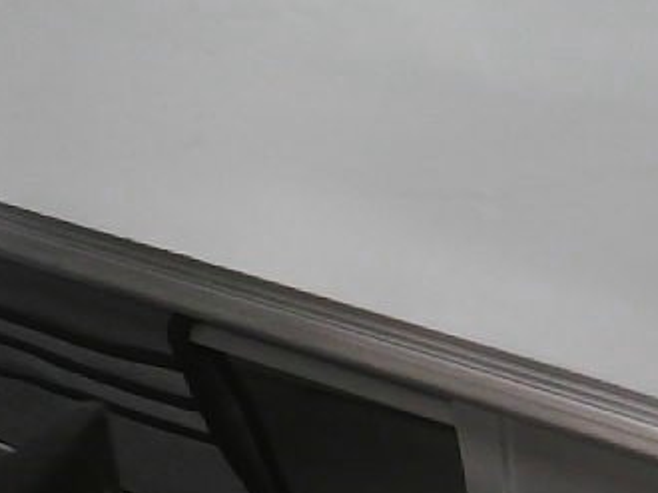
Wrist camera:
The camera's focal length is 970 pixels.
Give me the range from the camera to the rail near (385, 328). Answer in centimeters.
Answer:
31.6
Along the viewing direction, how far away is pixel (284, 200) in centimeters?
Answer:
32.0
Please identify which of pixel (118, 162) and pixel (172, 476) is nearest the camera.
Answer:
pixel (118, 162)
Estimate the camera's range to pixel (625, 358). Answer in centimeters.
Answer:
28.1
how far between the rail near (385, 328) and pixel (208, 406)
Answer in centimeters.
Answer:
22.9
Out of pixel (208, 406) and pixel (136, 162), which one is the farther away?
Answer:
pixel (208, 406)
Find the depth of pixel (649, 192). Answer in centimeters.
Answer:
26.3
